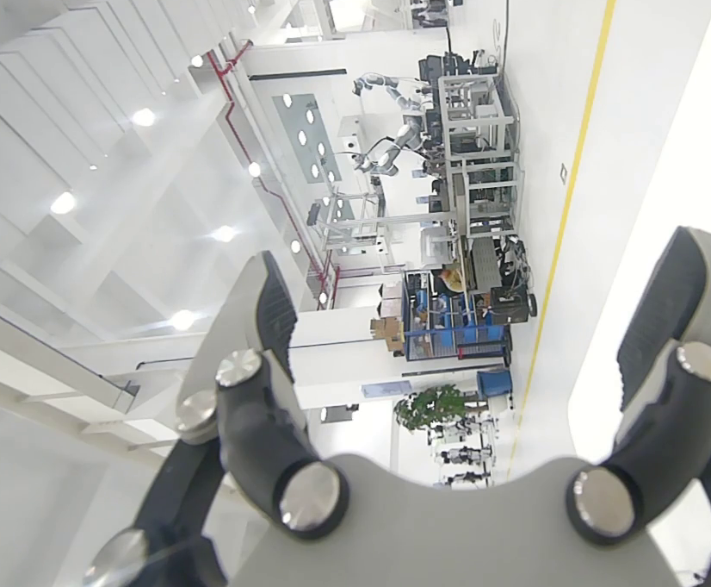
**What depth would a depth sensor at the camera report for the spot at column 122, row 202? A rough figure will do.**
15 feet

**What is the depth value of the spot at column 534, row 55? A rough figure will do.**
9 feet

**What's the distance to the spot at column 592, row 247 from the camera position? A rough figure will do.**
7 feet

